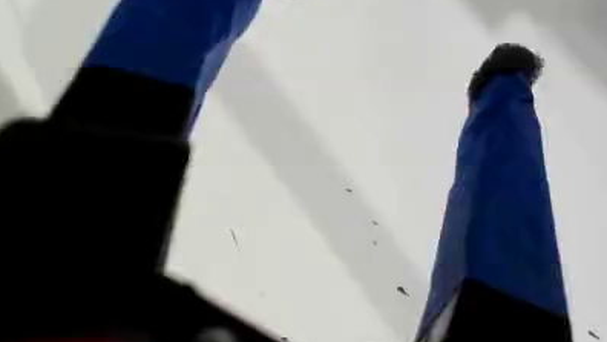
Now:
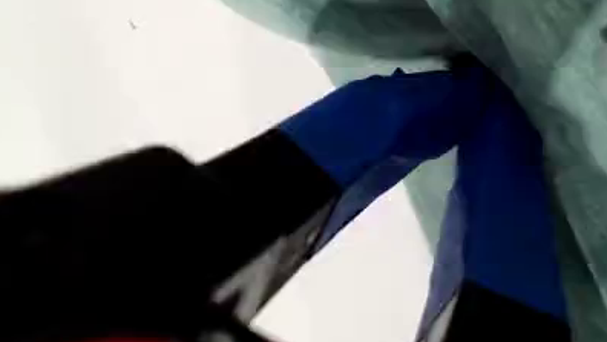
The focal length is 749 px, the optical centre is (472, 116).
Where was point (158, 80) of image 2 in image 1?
out of view
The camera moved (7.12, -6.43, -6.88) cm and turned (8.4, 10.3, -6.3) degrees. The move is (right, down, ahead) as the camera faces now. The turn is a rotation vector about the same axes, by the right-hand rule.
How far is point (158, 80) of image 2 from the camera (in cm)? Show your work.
Match in image 1: out of view, so can't triangulate
Depth by eye ~ 20.5 cm
